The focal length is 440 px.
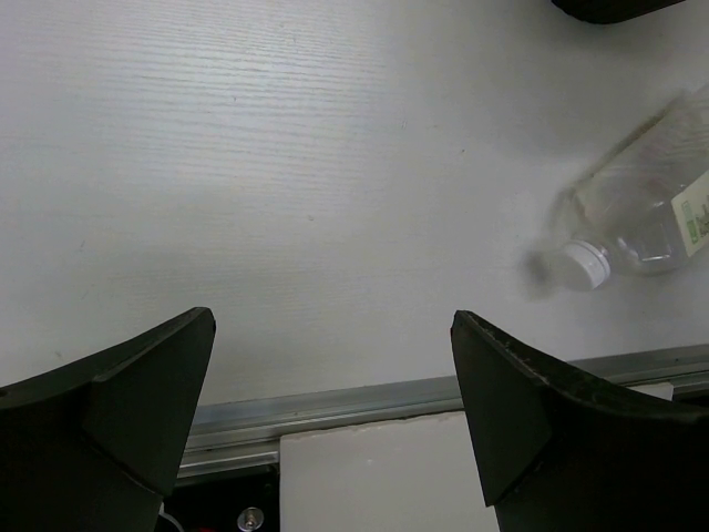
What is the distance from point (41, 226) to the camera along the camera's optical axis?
0.259 m

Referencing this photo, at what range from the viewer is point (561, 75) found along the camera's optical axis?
354mm

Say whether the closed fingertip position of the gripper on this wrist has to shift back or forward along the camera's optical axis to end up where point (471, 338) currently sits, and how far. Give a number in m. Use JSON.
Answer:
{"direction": "back", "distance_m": 0.023}

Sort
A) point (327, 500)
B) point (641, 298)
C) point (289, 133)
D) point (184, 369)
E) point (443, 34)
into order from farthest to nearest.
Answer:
point (641, 298)
point (327, 500)
point (443, 34)
point (289, 133)
point (184, 369)

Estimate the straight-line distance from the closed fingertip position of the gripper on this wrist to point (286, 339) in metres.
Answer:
0.175

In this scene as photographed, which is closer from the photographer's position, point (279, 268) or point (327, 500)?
point (279, 268)

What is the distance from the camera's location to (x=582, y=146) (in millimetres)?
371

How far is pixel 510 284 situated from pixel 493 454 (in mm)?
285

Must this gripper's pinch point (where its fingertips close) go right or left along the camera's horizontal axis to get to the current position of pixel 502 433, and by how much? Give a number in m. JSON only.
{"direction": "right", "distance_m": 0.042}

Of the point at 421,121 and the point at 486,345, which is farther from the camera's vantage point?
the point at 421,121

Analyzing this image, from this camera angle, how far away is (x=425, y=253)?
341 mm

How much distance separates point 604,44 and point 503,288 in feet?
0.728

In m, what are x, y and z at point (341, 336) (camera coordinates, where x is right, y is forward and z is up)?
(-0.003, 0.330, -0.050)

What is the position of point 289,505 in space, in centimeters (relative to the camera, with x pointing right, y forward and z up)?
(-4.3, 32.9, -17.9)

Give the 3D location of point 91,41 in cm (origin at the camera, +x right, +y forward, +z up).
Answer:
(-14.9, 25.2, 13.4)

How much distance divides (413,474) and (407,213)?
21.6cm

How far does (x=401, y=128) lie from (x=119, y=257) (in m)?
0.213

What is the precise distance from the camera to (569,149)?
1.206ft

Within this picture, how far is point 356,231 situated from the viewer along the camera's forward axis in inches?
12.61

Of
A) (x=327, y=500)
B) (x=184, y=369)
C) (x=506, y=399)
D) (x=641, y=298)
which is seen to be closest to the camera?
(x=506, y=399)

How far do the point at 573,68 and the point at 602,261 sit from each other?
0.540 ft

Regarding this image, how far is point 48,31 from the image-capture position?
0.803 feet

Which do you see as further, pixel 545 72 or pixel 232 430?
pixel 545 72

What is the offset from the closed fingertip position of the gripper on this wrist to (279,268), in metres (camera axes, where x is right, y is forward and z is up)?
(-0.041, 0.158, 0.018)

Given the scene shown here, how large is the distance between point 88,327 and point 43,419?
9.33 inches

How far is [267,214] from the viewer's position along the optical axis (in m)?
0.299

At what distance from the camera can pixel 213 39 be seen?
10.68 inches
